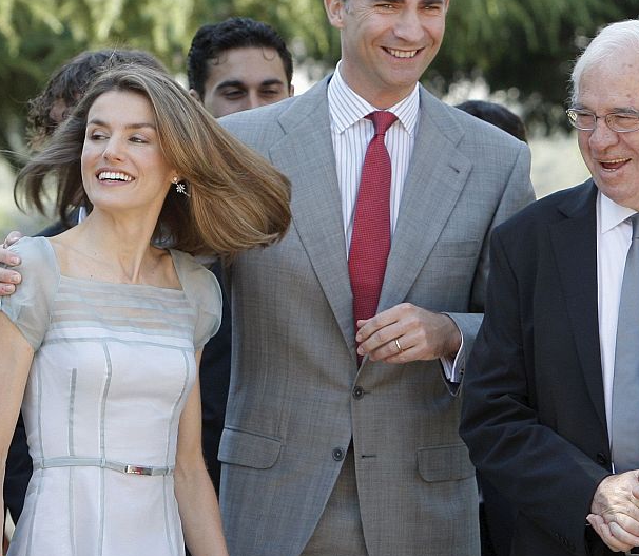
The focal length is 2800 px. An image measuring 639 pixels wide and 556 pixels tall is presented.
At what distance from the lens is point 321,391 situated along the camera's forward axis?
684 centimetres

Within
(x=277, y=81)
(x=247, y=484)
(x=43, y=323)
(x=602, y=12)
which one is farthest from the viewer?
(x=602, y=12)

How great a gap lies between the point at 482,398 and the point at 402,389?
653mm

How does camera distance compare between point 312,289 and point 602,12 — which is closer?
point 312,289

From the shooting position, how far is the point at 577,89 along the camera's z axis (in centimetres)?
629

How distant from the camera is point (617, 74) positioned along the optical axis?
617 centimetres

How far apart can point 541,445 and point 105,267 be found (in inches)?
40.8

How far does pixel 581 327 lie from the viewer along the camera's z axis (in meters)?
6.11

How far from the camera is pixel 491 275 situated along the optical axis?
6.55 metres

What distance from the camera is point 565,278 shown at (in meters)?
6.23

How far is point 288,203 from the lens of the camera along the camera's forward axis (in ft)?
21.8

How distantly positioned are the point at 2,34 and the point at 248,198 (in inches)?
487

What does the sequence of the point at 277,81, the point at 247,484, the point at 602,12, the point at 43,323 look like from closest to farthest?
1. the point at 43,323
2. the point at 247,484
3. the point at 277,81
4. the point at 602,12

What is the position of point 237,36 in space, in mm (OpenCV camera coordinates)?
(-288, -851, 9904)

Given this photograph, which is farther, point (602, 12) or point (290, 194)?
point (602, 12)

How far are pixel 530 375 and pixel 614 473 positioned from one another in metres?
0.39

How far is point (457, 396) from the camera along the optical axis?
689 cm

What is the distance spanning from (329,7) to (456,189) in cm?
65

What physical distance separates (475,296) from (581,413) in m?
1.10

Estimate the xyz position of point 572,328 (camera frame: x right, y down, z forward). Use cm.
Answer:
(55, 11, 614)

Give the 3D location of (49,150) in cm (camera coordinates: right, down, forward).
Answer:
(-64, -30, 666)

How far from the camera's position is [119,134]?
6.21 metres

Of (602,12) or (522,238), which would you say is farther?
(602,12)
